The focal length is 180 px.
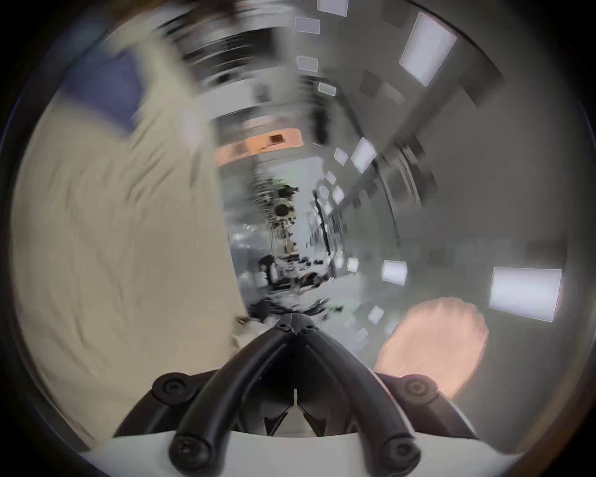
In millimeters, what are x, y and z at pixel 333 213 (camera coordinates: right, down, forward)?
(1656, -1178, 8007)

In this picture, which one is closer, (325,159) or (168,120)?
(168,120)

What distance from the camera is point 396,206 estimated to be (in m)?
3.48

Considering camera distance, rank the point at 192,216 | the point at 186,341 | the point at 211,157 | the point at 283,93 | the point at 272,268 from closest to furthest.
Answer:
the point at 186,341 → the point at 192,216 → the point at 211,157 → the point at 272,268 → the point at 283,93

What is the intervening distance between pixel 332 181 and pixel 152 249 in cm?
795.7

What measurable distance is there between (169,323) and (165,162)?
21.63 inches

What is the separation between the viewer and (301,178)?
753.0 cm

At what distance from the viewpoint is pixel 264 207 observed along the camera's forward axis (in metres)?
6.74

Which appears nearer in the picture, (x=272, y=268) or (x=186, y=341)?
(x=186, y=341)

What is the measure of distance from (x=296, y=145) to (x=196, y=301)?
7.81 m

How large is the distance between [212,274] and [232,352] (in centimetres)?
42.4

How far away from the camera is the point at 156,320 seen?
349 millimetres

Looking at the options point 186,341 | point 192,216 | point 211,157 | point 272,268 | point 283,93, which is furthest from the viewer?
point 283,93

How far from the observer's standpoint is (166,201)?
48.9 centimetres

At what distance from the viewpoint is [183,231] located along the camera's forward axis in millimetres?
589

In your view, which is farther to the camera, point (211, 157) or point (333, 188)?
point (333, 188)

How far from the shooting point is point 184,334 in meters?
0.46

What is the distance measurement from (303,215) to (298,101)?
5399mm

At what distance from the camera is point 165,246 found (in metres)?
0.46

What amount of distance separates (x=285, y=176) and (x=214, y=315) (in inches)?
291.33

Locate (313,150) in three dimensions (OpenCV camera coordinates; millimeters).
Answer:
(693, -3928, 7221)

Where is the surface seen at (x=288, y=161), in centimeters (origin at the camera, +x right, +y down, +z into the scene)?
(-43.5, -339.6, 727.3)

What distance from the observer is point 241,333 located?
83.2cm
